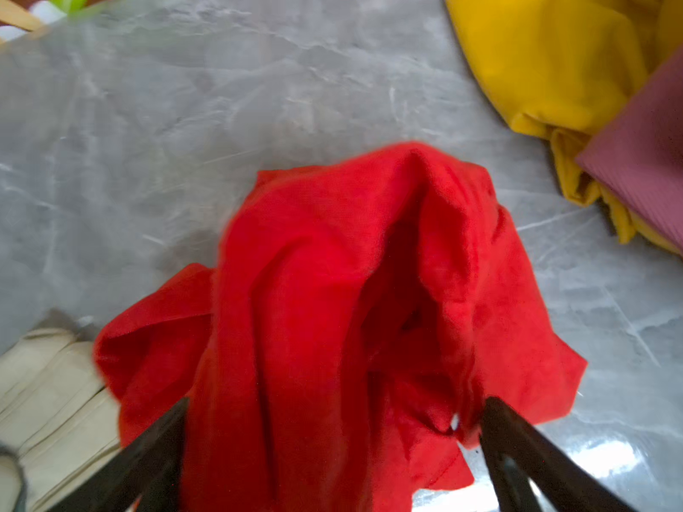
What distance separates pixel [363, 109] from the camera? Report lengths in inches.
8.6 in
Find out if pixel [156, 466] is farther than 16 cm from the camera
nope
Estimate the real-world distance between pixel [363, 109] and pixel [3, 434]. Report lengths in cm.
33.2 cm
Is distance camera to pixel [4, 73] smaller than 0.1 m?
nope
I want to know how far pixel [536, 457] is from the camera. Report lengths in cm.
7.1 cm
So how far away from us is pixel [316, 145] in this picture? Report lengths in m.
0.217 m
